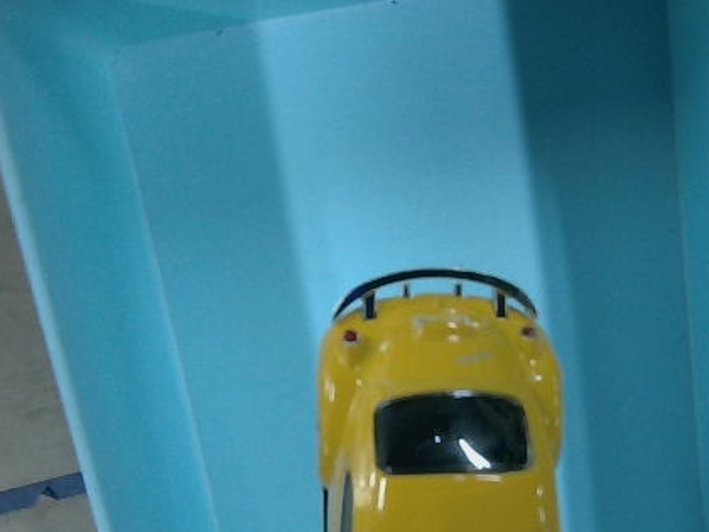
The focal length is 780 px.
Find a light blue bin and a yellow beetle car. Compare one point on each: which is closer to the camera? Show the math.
Light blue bin: pixel (243, 129), depth: about 30.8 cm
Yellow beetle car: pixel (439, 380), depth: about 14.0 cm
Depths: 14.0 < 30.8
Closer to the camera: yellow beetle car
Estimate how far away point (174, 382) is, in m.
0.324
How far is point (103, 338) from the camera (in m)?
0.257
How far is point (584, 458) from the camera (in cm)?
34.9
